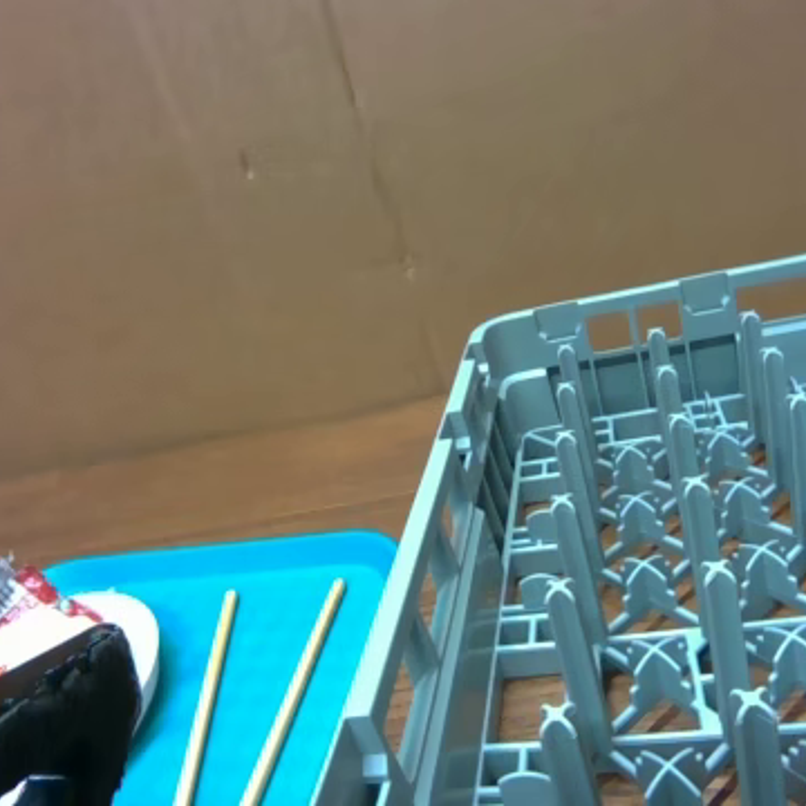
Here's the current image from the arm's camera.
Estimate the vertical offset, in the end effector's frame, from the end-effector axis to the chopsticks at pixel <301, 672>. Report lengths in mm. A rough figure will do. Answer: In the eye-in-hand camera, the up/down gap between the gripper's aim and the chopsticks at pixel <301, 672> is 203 millimeters down.
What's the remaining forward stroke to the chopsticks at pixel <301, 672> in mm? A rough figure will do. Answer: In the gripper's forward direction, the gap from the tips to the chopsticks at pixel <301, 672> measures 201 millimeters.
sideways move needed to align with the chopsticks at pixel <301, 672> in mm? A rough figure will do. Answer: Taken left-right from the claw, the chopsticks at pixel <301, 672> are located 91 millimeters left.
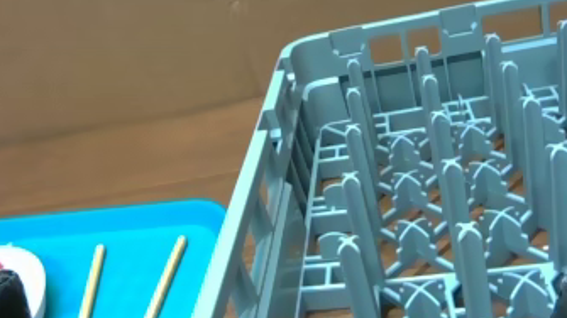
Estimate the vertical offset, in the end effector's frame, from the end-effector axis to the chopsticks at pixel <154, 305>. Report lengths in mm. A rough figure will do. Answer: In the eye-in-hand camera, the up/down gap between the gripper's aim and the chopsticks at pixel <154, 305> is 204 millimeters down.
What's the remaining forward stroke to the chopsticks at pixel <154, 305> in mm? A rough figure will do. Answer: In the gripper's forward direction, the gap from the tips to the chopsticks at pixel <154, 305> measures 203 millimeters.
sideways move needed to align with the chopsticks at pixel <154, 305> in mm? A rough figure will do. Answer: Taken left-right from the claw, the chopsticks at pixel <154, 305> are located 90 millimeters left.
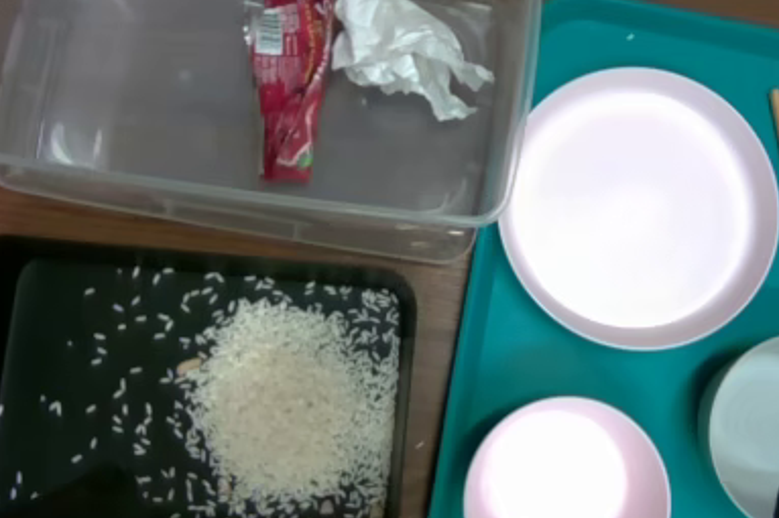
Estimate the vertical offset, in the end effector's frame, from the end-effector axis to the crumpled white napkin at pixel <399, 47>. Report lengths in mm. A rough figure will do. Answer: In the eye-in-hand camera, the up/down gap between the gripper's aim and the crumpled white napkin at pixel <399, 47> is 16 millimeters up.
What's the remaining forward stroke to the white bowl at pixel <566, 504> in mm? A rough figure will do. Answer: In the gripper's forward direction, the gap from the tips to the white bowl at pixel <566, 504> measures 234 millimeters.
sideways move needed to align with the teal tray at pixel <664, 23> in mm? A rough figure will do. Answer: Taken left-right from the claw, the teal tray at pixel <664, 23> is located 139 millimeters right.
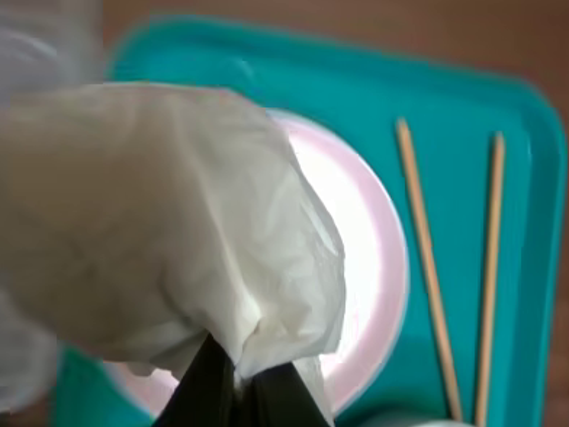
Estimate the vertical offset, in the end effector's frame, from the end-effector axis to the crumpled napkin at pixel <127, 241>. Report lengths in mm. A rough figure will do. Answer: In the eye-in-hand camera, the up/down gap between the gripper's aim and the crumpled napkin at pixel <127, 241> is 18 millimeters up.
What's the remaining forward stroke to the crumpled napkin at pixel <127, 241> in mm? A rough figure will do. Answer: In the gripper's forward direction, the gap from the tips to the crumpled napkin at pixel <127, 241> measures 12 millimeters.
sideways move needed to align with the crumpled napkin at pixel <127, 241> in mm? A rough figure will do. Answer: Taken left-right from the claw, the crumpled napkin at pixel <127, 241> is located 24 millimeters left.
